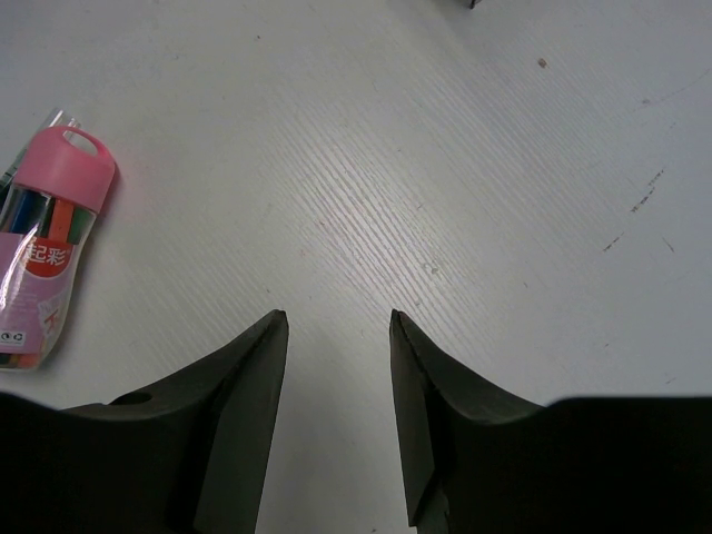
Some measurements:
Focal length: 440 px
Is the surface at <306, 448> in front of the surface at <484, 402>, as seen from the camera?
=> No
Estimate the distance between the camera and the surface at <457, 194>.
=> Estimated at 27.4 cm.
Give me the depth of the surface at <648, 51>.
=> 29.0 cm or so.
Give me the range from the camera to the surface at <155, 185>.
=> I'd say 26.8 cm.
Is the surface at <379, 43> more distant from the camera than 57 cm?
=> No
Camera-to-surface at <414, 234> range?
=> It's roughly 27.1 cm from the lens.
